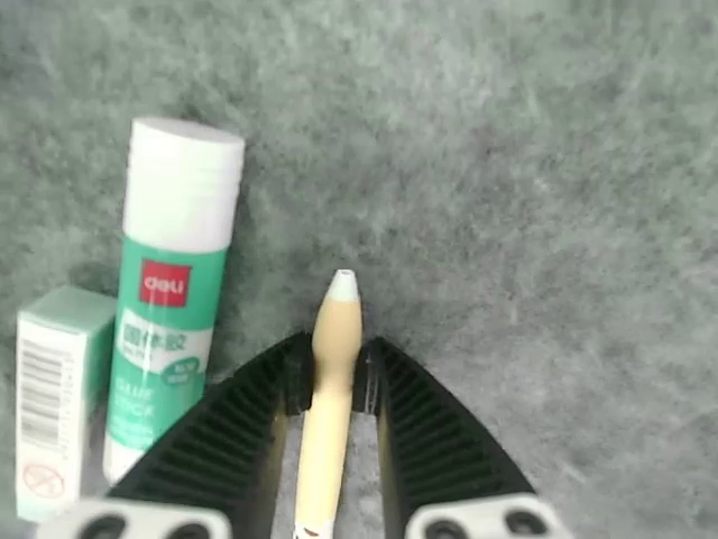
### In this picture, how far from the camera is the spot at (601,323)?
11.7 centimetres

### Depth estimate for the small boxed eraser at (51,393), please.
10.8 centimetres

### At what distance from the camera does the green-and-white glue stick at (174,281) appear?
9.7 centimetres

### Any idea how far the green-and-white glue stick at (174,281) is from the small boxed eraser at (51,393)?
4.1 centimetres

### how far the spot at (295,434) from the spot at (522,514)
7.0 centimetres

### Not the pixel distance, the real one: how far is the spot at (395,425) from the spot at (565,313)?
4.9 centimetres

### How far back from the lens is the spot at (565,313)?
11.6 centimetres

